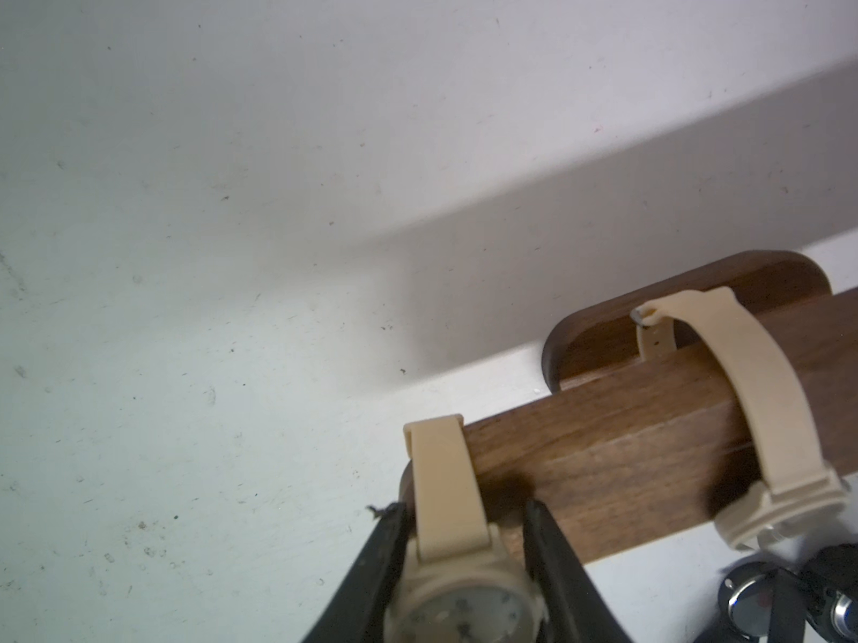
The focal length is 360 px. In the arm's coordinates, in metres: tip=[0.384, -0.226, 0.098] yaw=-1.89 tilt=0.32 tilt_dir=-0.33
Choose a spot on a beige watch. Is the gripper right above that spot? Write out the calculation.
Beige watch: at (466, 595)
Where the gripper would land: (470, 521)
Error right in the image ≈ -0.001 m
Error up in the image ≈ 0.006 m, ignoring height (the point only appears below the landing spot because of the viewpoint)
Image right, in the arm's axes = (cos(yaw), sin(yaw)) = (cos(-1.89), sin(-1.89)) = (-0.314, -0.949)
Image up, in the arm's axes = (-sin(yaw), cos(yaw)) = (0.949, -0.314)
Move = error right · image right + error up · image up = -0.001 · (-0.314, -0.949) + 0.006 · (0.949, -0.314) = (0.006, -0.001) m
Goal = tip + move = (0.384, -0.226) + (0.006, -0.001) = (0.390, -0.227) m
Length of the move = √(0.006² + (-0.001)²) = 0.006 m
Lined up (within 0.02 m)? 0.006 < 0.02, so yes
